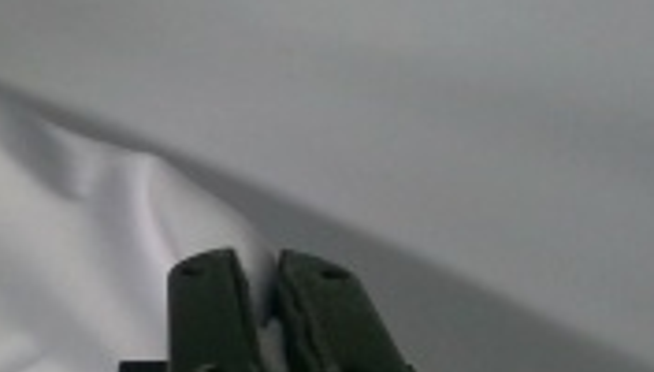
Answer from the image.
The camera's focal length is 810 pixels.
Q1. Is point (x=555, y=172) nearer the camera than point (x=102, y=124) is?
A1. yes

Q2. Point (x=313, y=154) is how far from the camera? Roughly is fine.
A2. around 189 millimeters

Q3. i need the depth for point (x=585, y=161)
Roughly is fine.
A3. around 169 millimeters

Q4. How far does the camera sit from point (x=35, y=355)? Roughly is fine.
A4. around 157 millimeters

